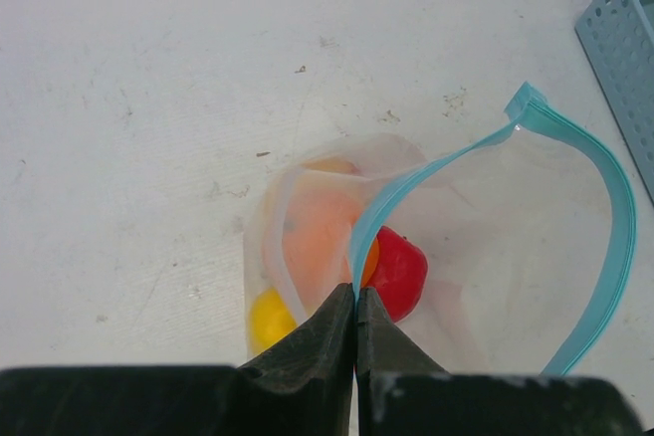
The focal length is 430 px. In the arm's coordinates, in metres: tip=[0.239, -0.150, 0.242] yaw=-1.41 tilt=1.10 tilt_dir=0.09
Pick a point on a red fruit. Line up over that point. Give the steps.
Red fruit: pixel (397, 279)
Where the gripper would land: (333, 317)
Error right in the picture ≈ 0.043 m
Error up in the picture ≈ 0.026 m
Picture right, in the arm's axes = (cos(yaw), sin(yaw)) = (cos(-1.41), sin(-1.41)) = (0.160, -0.987)
Picture up, in the arm's axes = (-sin(yaw), cos(yaw)) = (0.987, 0.160)
Move = error right × picture right + error up × picture up = 0.043 × (0.160, -0.987) + 0.026 × (0.987, 0.160) = (0.033, -0.038) m
New position = tip + move = (0.239, -0.150) + (0.033, -0.038) = (0.272, -0.188) m
Distance to move = √(0.033² + (-0.038)²) = 0.050 m
Lined up already (within 0.02 m)? 0.050 ≥ 0.02, so no
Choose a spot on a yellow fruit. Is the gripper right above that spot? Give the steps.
Yellow fruit: pixel (271, 324)
Where the gripper would land: (333, 317)
Error right in the picture ≈ -0.048 m
Error up in the picture ≈ -0.007 m
Picture right, in the arm's axes = (cos(yaw), sin(yaw)) = (cos(-1.41), sin(-1.41)) = (0.160, -0.987)
Picture up, in the arm's axes = (-sin(yaw), cos(yaw)) = (0.987, 0.160)
Move = error right × picture right + error up × picture up = -0.048 × (0.160, -0.987) + (-0.007) × (0.987, 0.160) = (-0.015, 0.046) m
New position = tip + move = (0.239, -0.150) + (-0.015, 0.046) = (0.224, -0.104) m
Distance to move = √((-0.015)² + 0.046²) = 0.048 m
Lined up (within 0.02 m)? 0.048 ≥ 0.02, so no
